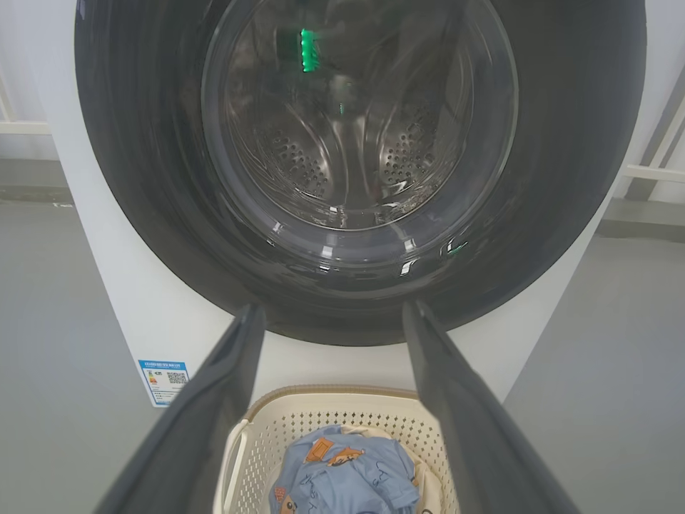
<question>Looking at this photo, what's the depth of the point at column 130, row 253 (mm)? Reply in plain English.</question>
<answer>From the viewpoint of this photo, the point at column 130, row 253 is 392 millimeters away.</answer>
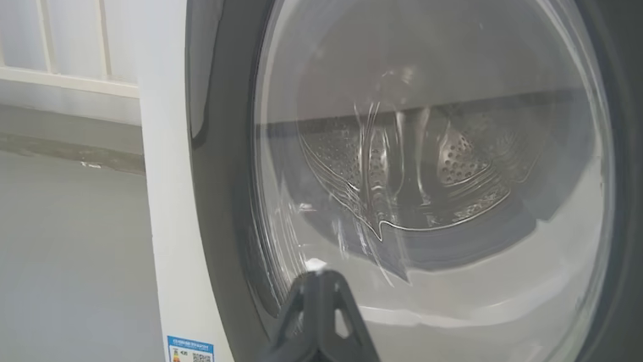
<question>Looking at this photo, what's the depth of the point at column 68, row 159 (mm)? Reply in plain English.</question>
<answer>From the viewpoint of this photo, the point at column 68, row 159 is 1227 millimeters away.</answer>
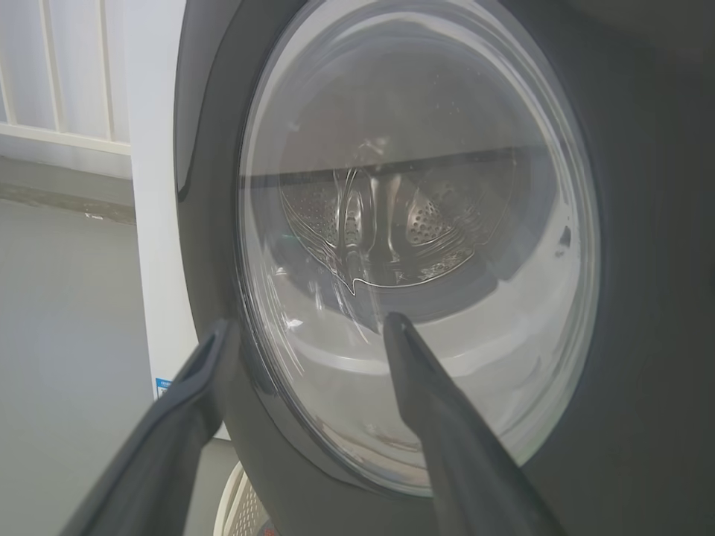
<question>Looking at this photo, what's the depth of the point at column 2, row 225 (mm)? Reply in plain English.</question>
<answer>From the viewpoint of this photo, the point at column 2, row 225 is 939 millimeters away.</answer>
